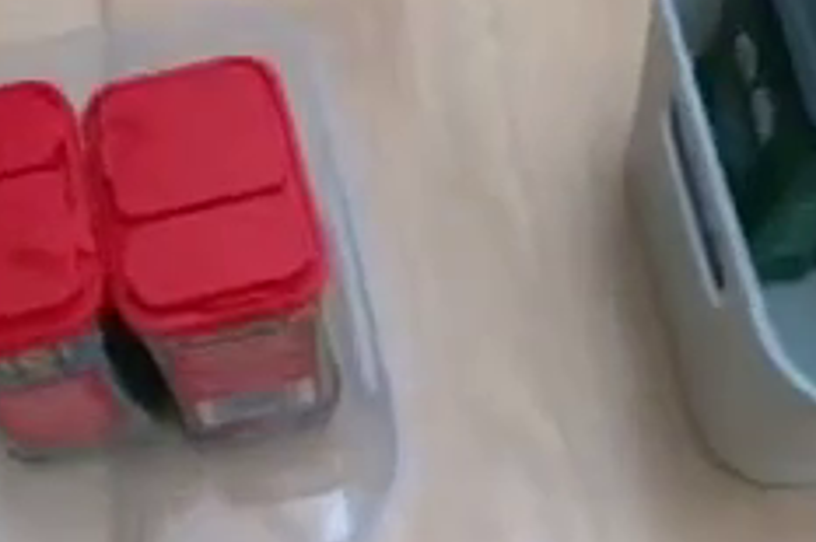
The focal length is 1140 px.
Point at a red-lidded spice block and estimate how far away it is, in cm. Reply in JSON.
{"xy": [208, 211], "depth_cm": 24.8}
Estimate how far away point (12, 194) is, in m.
0.25
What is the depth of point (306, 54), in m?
0.36
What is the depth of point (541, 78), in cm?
35.8
